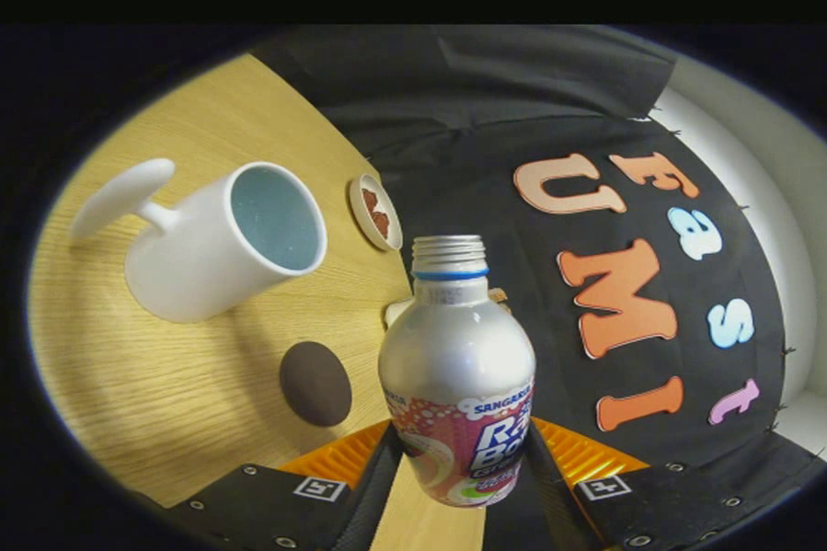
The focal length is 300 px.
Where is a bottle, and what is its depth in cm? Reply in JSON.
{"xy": [456, 362], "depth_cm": 9.8}
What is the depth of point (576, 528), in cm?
6.1
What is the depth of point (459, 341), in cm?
10.0
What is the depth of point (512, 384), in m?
0.104
